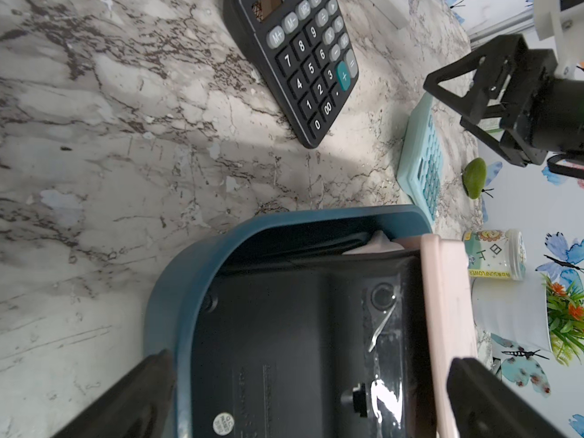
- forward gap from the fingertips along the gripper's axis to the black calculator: 7.0 in
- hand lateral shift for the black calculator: 0.7 in to the left
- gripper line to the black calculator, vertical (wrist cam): 3.9 in up
